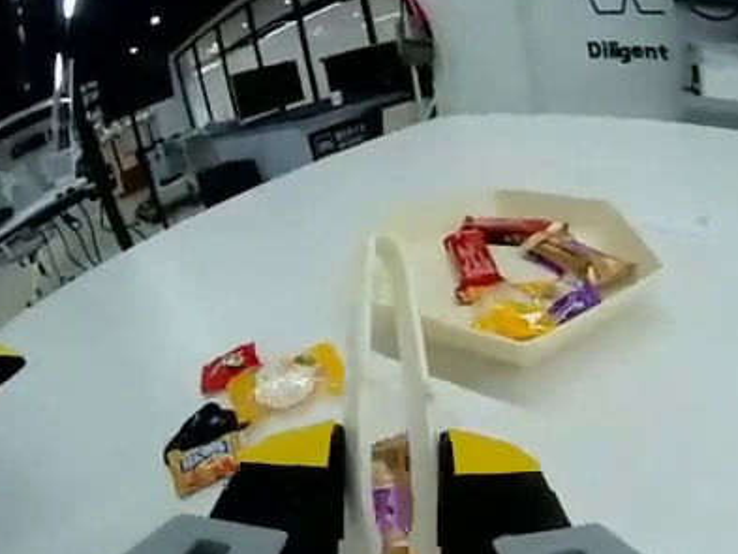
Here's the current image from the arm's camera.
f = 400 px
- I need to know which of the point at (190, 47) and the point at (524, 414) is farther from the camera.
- the point at (190, 47)
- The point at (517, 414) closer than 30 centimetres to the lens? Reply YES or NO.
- YES
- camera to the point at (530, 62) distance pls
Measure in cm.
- approx. 210.5 centimetres
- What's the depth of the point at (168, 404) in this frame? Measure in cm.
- approx. 23.4 centimetres
